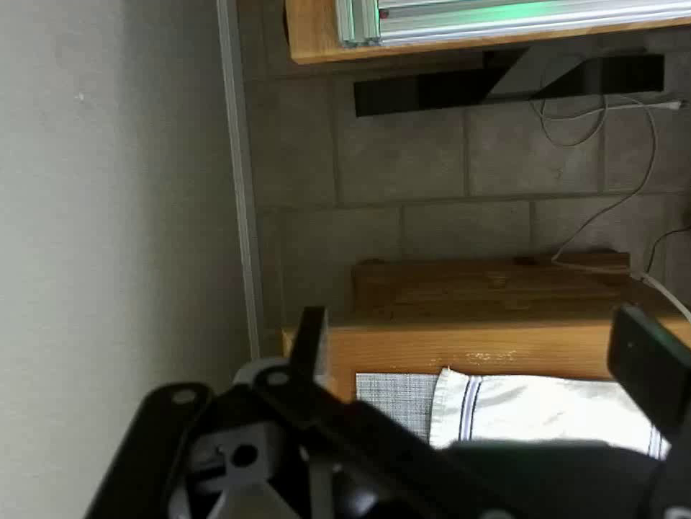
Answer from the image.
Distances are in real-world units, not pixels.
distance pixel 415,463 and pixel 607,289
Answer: They're about 111.5cm apart.
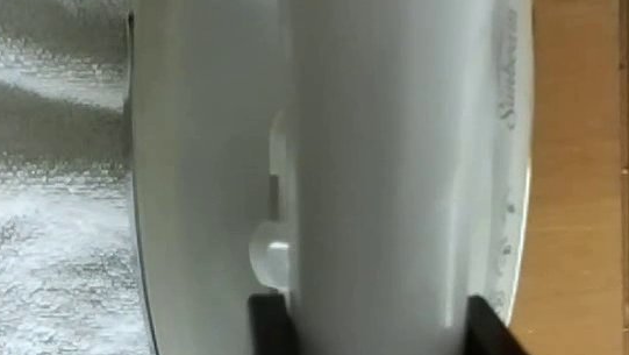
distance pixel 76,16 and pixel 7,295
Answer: They're about 10.4cm apart.
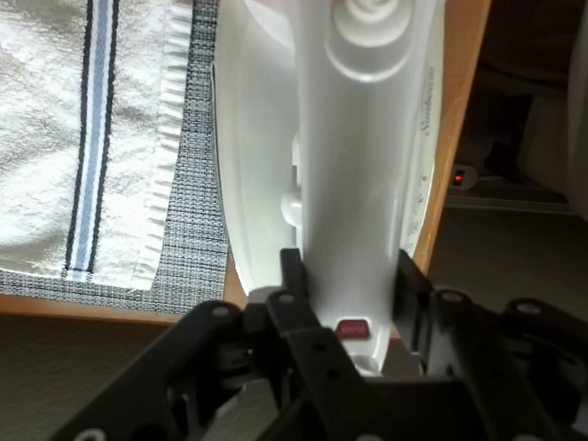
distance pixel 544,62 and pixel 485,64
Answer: They're about 9.7cm apart.
